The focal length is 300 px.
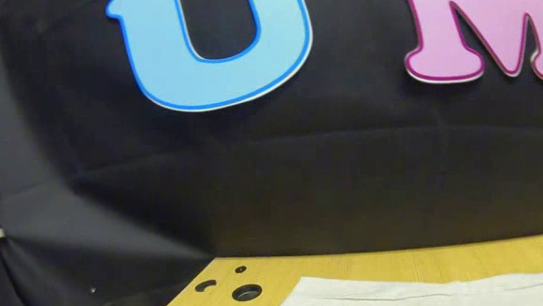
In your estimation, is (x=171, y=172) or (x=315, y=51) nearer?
(x=315, y=51)

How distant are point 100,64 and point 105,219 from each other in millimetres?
363

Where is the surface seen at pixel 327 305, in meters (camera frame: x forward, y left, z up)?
(0.344, -0.077, -0.227)

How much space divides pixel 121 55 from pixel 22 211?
1.424 feet

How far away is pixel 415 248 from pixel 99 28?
2.397 ft

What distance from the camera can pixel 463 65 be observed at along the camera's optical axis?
0.34 meters

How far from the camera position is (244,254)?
1.825ft

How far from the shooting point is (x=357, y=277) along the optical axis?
41.6 centimetres

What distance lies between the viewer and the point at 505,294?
0.26 meters

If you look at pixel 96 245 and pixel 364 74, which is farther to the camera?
pixel 96 245

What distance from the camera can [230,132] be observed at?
18.06 inches

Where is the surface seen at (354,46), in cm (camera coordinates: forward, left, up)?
(37.6, -10.9, 17.0)

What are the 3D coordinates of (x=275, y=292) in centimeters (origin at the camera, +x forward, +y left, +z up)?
(42.0, -0.6, -24.5)

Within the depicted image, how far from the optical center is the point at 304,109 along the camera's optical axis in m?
0.42

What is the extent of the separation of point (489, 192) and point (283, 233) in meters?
0.37

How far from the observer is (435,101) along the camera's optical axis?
36.9cm

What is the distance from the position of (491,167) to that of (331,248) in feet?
1.05

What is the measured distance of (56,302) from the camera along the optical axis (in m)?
0.47

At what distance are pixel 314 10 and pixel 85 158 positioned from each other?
51.7 cm

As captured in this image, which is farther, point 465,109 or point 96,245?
point 96,245

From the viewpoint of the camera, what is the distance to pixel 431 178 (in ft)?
1.35
